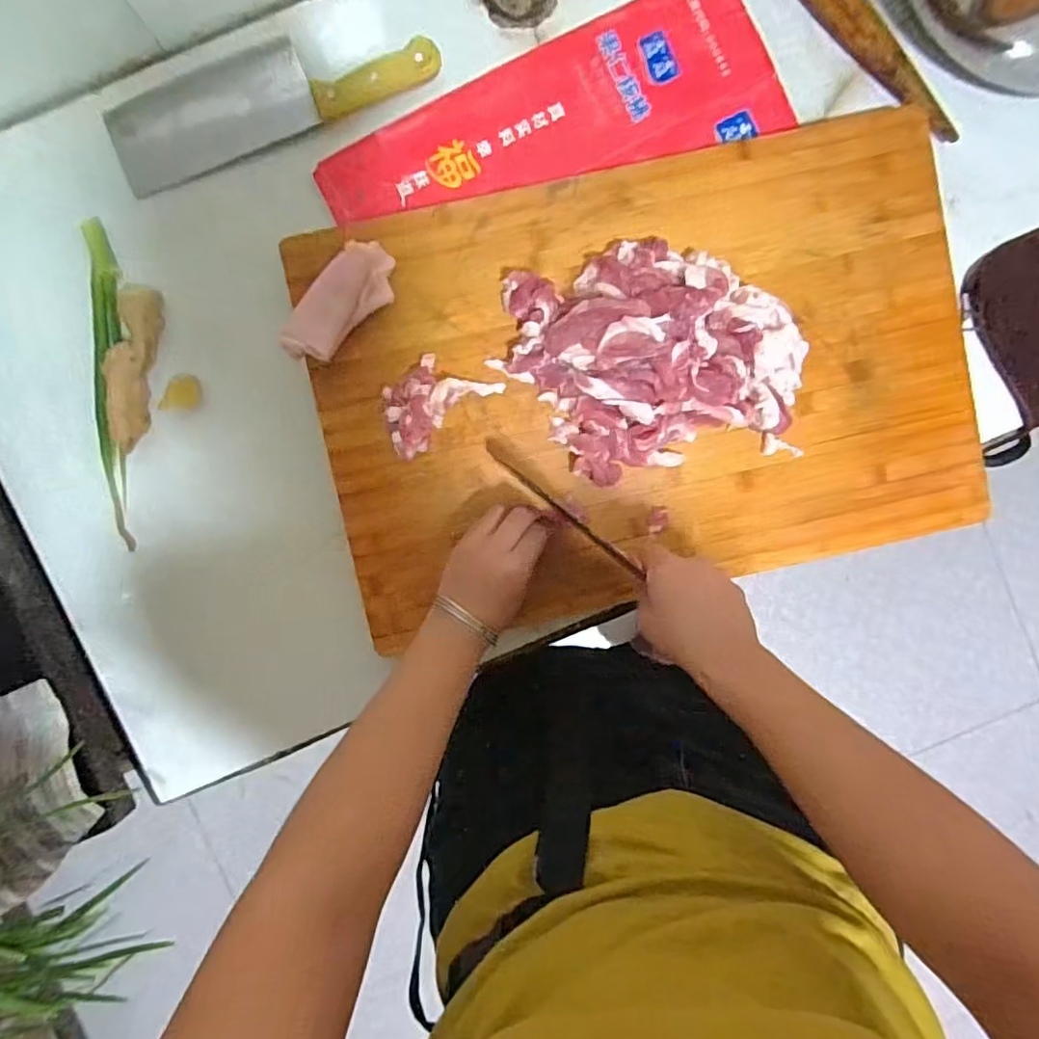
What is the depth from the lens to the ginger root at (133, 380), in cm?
51.7
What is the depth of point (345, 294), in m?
0.482
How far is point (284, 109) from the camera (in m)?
0.492
